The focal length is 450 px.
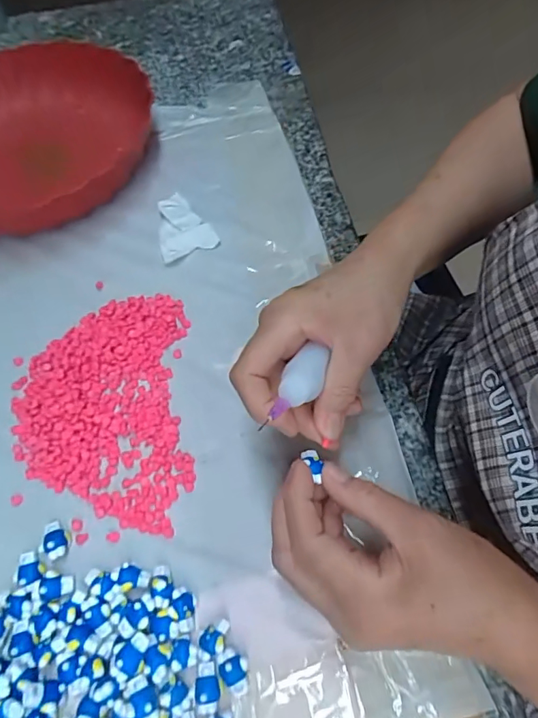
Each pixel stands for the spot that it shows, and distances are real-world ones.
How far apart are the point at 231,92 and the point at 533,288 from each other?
416 mm

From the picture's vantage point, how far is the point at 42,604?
0.261 metres

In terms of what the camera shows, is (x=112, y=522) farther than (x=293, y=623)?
Yes

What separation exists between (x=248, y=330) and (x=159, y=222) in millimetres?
135

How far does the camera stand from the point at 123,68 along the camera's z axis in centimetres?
44.9

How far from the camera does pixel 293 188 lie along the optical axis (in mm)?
421

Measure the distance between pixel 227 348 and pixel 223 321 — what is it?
0.97 inches

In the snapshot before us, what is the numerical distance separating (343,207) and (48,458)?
31.7 cm

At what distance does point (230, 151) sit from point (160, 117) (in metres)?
0.099

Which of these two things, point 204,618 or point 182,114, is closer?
point 204,618

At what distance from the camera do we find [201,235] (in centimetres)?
38.6

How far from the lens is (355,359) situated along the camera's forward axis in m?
0.250

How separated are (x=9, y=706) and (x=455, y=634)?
0.743ft

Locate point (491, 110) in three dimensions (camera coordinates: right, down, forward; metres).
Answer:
(0.176, -0.197, 0.354)

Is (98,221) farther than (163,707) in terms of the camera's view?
Yes

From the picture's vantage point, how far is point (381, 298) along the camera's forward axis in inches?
9.91

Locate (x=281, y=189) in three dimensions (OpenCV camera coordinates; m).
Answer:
(0.012, -0.159, 0.419)

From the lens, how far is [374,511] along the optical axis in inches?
8.98

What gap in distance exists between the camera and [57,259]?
39.1 centimetres

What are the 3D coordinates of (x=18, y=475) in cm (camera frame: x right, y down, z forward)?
(-16.9, 7.9, 30.4)

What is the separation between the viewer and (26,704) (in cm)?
23.2

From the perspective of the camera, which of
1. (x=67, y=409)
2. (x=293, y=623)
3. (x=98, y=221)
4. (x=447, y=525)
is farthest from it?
(x=98, y=221)

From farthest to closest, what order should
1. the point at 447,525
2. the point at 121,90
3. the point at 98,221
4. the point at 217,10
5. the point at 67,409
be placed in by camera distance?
the point at 217,10
the point at 121,90
the point at 98,221
the point at 67,409
the point at 447,525
